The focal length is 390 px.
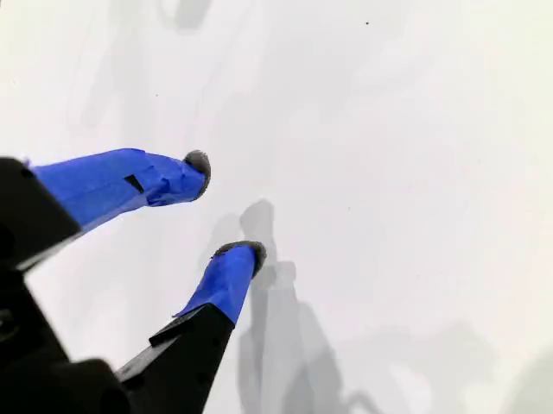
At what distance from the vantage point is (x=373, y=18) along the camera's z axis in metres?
0.13

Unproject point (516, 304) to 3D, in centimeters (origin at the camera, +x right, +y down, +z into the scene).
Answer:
(6.2, 2.6, 10.3)

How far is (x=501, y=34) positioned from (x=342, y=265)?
81 millimetres

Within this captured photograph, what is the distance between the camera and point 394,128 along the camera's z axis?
12.7 centimetres

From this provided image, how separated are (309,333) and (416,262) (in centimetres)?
4.3

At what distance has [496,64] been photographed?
0.11 m

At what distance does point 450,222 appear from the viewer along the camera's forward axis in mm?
114

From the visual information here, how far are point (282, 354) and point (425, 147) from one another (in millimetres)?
85

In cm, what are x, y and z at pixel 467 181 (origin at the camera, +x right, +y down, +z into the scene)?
(5.3, -0.7, 11.1)

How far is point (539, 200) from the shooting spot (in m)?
0.10

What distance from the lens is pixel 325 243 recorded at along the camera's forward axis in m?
0.13

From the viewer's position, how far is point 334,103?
135 millimetres

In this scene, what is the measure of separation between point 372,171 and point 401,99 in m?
0.03

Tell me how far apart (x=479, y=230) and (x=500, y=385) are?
0.136 ft

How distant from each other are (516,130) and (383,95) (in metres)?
0.04

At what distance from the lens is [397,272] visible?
0.12 m

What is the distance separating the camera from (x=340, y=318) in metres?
0.13

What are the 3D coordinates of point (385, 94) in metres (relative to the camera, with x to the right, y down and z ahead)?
(0.035, -0.037, 0.130)
